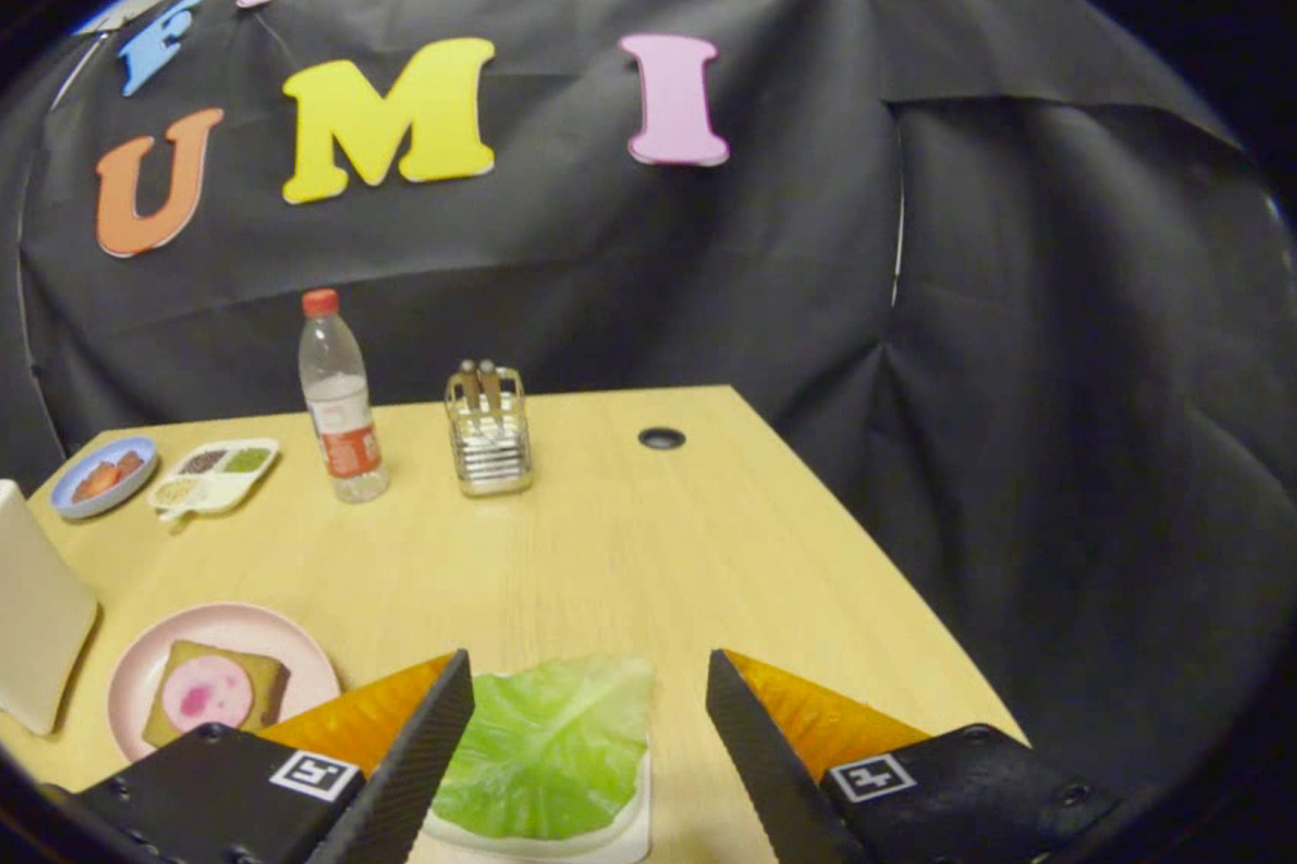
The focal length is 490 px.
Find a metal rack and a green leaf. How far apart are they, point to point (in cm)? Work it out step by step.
Metal rack: pixel (488, 432), depth ≈ 46.6 cm
Green leaf: pixel (548, 745), depth ≈ 21.7 cm
Difference across the image ≈ 21.7 cm
Depth difference = 46.6 - 21.7 = 24.9 cm
Total distance = √(difference across the image² + depth difference²) = √(21.7² + 24.9²) = 33.0 cm
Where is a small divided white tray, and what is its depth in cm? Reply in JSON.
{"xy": [216, 476], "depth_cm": 46.1}
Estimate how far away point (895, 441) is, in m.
0.815
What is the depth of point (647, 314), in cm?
82.5
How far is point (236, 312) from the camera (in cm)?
64.0
